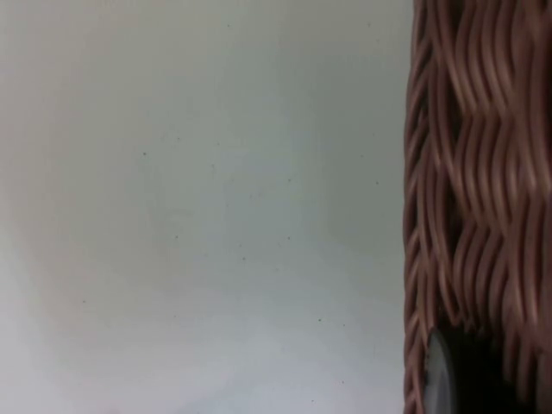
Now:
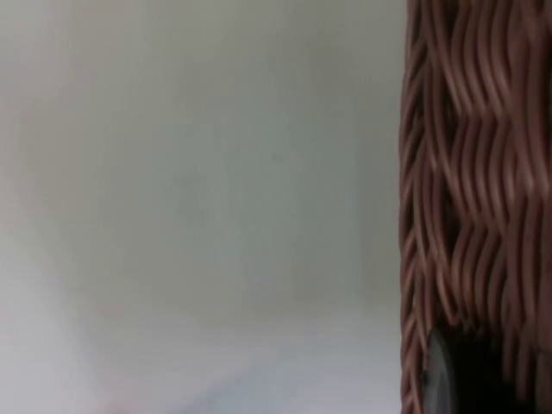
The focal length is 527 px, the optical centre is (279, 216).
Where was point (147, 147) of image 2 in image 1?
[162, 178]
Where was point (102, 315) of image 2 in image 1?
[110, 324]
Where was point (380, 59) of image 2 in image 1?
[363, 115]
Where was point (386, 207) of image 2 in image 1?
[363, 243]
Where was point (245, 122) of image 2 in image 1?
[247, 162]
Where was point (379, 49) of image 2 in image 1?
[362, 107]
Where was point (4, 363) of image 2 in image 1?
[20, 363]
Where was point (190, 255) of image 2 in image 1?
[191, 275]
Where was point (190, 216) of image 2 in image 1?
[194, 240]
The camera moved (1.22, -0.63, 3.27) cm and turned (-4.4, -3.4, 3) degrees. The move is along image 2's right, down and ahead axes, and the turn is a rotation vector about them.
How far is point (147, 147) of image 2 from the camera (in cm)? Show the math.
Same point in image 1: (162, 178)
Lens distortion: small
Without the rotation = (162, 178) rotated by (4.4, 3.4, -3) degrees = (191, 143)
Parallax in x = 191 - 147 = 44 px
Pixels from centre = 191 - 279 = -88 px
Depth = (focal length * move right - pixels from centre * move ahead) / parallax = (527 * 1.22 - (-88) * 3.27) / 44 = (642.94 - (-287.76)) / 44 = 930.7 / 44 = 21.2 cm
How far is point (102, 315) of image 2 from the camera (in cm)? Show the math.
Same point in image 1: (110, 324)
Lens distortion: small
Without the rotation = (110, 324) rotated by (4.4, 3.4, -3) degrees = (150, 289)
Parallax in x = 150 - 102 = 48 px
Pixels from centre = 150 - 279 = -129 px
Depth = (focal length * move right - pixels from centre * move ahead) / parallax = (527 * 1.22 - (-129) * 3.27) / 48 = (642.94 - (-421.83)) / 48 = 1064.77 / 48 = 22.2 cm
